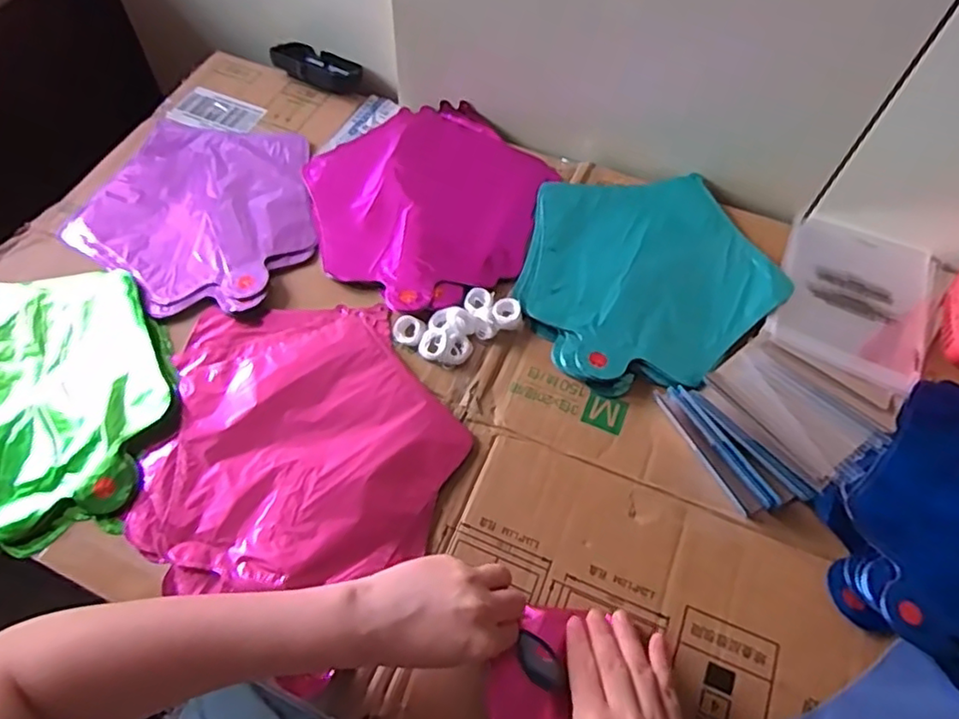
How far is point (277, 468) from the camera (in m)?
0.507
